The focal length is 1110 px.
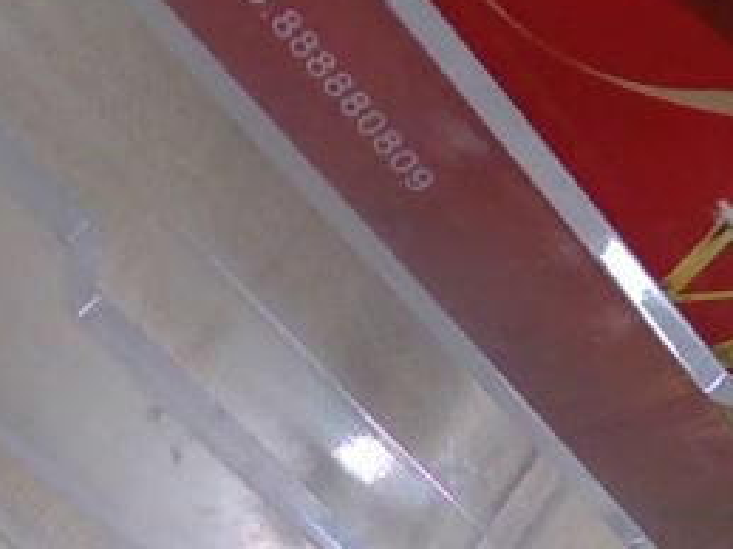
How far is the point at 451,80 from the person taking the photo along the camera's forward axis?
9.5 cm

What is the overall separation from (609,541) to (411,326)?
0.154ft

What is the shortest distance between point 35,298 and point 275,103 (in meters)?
0.039

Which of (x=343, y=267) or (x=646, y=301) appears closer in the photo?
(x=646, y=301)

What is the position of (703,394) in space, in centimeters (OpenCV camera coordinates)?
(3.2, 1.2, 10.8)

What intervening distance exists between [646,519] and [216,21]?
2.75 inches

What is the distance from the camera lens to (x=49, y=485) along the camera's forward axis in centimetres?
12.2

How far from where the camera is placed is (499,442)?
153 millimetres

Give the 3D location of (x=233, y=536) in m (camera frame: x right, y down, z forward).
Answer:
(-0.016, 0.032, 0.133)

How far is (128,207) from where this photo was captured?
12.7cm

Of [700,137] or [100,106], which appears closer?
[700,137]

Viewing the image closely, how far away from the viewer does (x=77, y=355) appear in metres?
0.124

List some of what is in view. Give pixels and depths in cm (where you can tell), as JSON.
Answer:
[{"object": "credit cards", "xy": [711, 60], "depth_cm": 8.7}, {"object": "stepped clear plastic case", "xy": [60, 428]}]

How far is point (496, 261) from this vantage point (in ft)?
0.349

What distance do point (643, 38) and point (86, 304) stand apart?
0.223 feet

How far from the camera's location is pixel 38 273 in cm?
12.2

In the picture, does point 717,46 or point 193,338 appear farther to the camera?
point 193,338

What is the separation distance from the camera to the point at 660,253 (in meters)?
0.099
